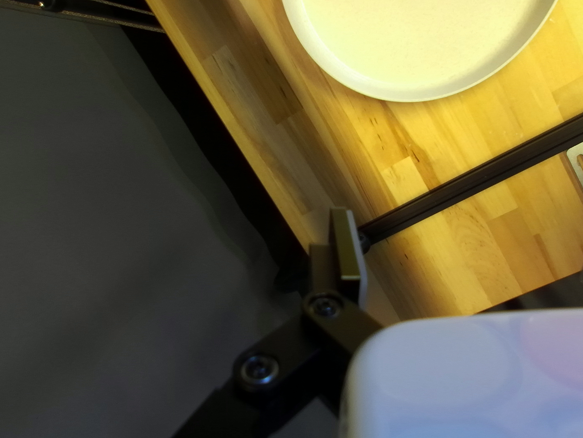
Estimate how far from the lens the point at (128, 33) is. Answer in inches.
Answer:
23.7
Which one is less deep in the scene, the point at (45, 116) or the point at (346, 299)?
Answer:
point at (346, 299)
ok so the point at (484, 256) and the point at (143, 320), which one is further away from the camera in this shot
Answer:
point at (484, 256)
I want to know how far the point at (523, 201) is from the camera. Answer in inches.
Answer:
17.6
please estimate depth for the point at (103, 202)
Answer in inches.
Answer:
16.4
